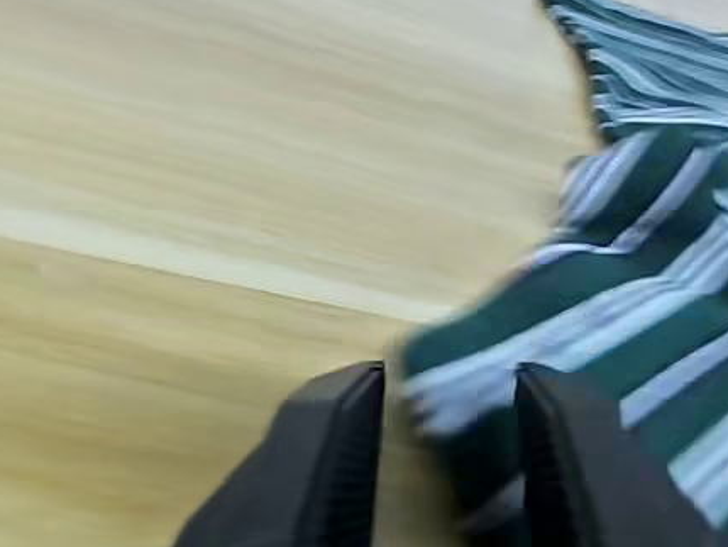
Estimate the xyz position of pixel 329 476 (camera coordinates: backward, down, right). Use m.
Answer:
(-0.064, 0.026, -0.004)

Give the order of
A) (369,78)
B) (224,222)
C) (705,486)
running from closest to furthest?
(705,486) < (224,222) < (369,78)

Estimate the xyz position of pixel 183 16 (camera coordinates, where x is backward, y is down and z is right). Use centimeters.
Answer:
(-19.2, -8.6, -5.9)

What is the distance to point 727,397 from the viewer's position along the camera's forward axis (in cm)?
10.7

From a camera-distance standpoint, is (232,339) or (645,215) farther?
(645,215)

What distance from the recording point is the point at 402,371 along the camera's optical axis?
10.9 cm

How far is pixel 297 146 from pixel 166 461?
0.312 ft

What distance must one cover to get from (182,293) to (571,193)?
0.115 m

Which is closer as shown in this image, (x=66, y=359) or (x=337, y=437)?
(x=337, y=437)

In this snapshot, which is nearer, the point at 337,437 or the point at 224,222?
the point at 337,437

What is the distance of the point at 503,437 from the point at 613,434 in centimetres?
3.7

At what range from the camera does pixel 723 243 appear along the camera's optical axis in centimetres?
14.0

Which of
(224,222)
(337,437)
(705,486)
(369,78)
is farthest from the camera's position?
(369,78)

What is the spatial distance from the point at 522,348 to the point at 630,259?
0.050 metres

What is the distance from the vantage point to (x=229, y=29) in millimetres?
193

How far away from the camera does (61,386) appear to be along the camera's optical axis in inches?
3.94

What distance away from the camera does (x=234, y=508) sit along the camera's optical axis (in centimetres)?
6.2

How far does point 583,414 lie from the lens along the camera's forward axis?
70 mm

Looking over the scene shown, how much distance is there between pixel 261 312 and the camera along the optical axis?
0.379 feet

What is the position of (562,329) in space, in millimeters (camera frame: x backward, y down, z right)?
(-115, 13, 47)

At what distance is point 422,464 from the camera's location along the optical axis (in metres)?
0.097

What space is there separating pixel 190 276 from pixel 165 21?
111 mm
